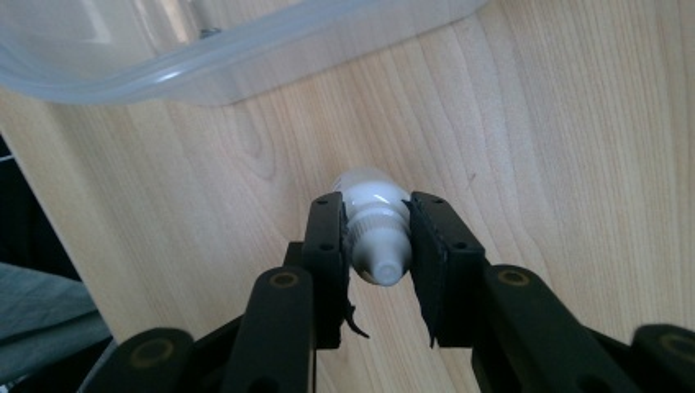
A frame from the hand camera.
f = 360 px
(1) Any idea how far pixel (207, 143) is from pixel (422, 182) in cm? Answer in JSON.
Solution: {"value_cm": 11.4}
(2) I want to know how far pixel (641, 82) is from pixel (77, 305). Measure in cm. Answer in JSON.
Solution: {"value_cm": 43.5}
(3) How much distance separates the camera from pixel (389, 352) in cm? Answer in JSON.
Solution: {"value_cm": 21.2}
(4) Pixel (33, 22) or pixel (77, 305): which one is farther away from the camera? Answer in JSON.
Solution: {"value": "pixel (77, 305)"}
(5) Looking at this photo, what's the depth of pixel (658, 90) in cm? Answer in JSON.
Solution: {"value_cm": 18.8}
(6) Let me know the depth of pixel (422, 182). Measure in cm. Answer in JSON.
Solution: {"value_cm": 19.2}
(7) Estimate the distance between the camera and pixel (207, 143). Measure in cm. Answer in JSON.
Solution: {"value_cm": 18.3}
